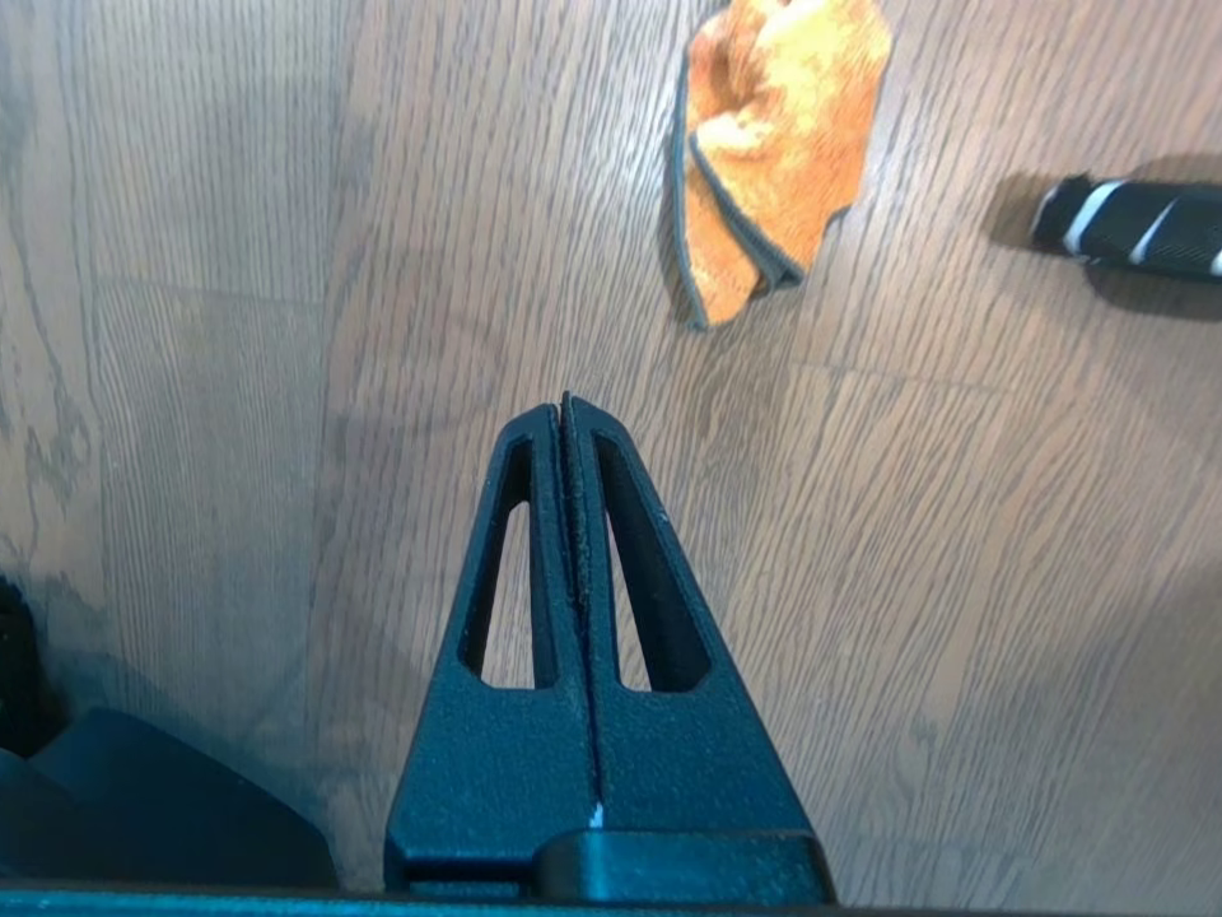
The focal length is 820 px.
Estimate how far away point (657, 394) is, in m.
0.446
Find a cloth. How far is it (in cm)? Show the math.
Pixel: (772, 154)
Edges: (669, 143), (863, 177)
Apparent size = √((863 - 669)² + (177 - 143)²) = 197 px
Actual size ≈ 9.0 cm
Distance = focal length × actual size / apparent size = 820 × 9.0 / 197 = 37.5 cm
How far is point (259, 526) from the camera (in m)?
0.485
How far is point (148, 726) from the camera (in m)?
0.487
